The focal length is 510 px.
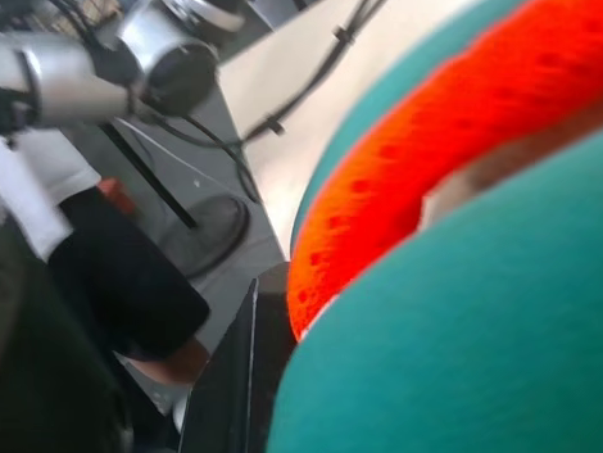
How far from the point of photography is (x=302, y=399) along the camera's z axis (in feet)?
0.195

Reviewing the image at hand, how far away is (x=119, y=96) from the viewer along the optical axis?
37.2cm

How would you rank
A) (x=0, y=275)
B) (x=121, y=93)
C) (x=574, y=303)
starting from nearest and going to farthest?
(x=574, y=303)
(x=0, y=275)
(x=121, y=93)

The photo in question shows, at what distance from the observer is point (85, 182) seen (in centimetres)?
76.9

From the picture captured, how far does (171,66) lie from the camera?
1.241ft

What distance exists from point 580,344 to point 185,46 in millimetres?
374

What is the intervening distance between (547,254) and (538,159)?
0.019 metres

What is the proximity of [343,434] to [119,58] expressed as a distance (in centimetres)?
36.9

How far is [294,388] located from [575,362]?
0.031m

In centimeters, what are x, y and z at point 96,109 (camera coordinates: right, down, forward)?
(-14.9, -8.5, 36.7)

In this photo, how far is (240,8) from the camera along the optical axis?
0.387m

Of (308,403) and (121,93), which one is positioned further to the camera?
(121,93)

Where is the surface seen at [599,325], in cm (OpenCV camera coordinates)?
(3.0, 1.0, 5.1)

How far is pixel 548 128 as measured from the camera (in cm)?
6.8

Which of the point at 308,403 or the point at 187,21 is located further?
the point at 187,21

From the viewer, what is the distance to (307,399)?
5.9 centimetres

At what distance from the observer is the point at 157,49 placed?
0.370 meters

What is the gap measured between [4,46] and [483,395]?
368 millimetres

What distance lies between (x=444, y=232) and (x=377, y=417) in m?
0.022

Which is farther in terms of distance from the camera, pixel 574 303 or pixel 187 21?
pixel 187 21

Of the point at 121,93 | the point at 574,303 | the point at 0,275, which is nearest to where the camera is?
the point at 574,303

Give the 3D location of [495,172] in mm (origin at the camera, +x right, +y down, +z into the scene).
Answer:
(24, -7, 65)

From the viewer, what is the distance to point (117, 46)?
0.367 meters
